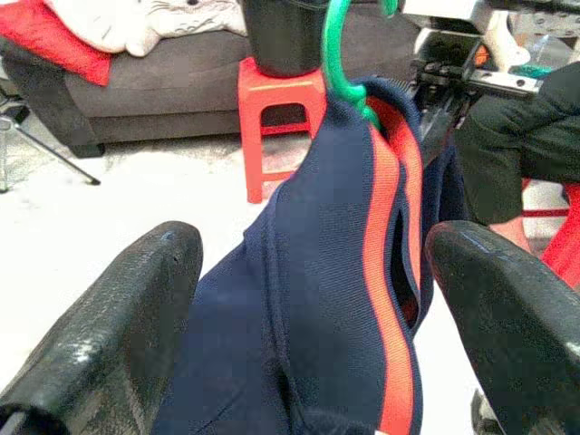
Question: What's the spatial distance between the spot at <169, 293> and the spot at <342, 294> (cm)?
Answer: Roughly 7.9 centimeters in a straight line.

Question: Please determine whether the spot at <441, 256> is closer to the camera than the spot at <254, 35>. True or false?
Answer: True

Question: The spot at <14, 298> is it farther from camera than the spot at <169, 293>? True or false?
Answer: True

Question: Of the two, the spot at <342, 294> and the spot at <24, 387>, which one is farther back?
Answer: The spot at <342, 294> is the more distant one.

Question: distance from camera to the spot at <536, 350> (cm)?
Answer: The camera is 6.3 centimeters from the spot at <536, 350>.

